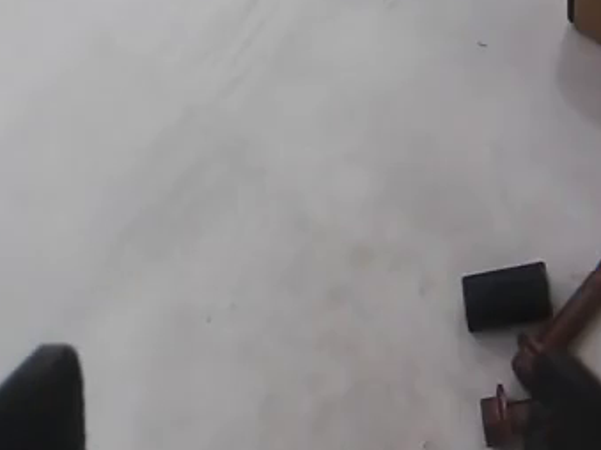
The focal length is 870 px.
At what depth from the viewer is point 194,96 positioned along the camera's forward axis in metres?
0.386

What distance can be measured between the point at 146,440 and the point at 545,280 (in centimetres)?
16.2

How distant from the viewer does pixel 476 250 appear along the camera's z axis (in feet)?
1.075

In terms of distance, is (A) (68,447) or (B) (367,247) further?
(B) (367,247)

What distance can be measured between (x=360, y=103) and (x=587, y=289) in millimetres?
119

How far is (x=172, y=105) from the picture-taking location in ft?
1.274

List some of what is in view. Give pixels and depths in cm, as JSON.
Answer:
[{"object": "loose bolt", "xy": [499, 418], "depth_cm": 30.4}]

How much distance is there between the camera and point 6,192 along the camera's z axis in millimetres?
397

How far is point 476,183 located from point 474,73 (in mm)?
49

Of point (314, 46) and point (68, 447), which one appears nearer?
point (68, 447)

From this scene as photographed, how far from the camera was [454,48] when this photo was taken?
358 mm

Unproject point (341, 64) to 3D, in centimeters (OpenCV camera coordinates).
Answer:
(1.8, -7.0, 37.0)

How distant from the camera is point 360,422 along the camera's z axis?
1.048 ft

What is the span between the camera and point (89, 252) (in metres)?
0.375

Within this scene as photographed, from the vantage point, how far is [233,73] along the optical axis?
384 millimetres

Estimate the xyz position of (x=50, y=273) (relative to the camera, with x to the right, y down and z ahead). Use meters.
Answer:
(-0.108, 0.021, 0.377)

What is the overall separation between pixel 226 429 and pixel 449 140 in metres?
0.142
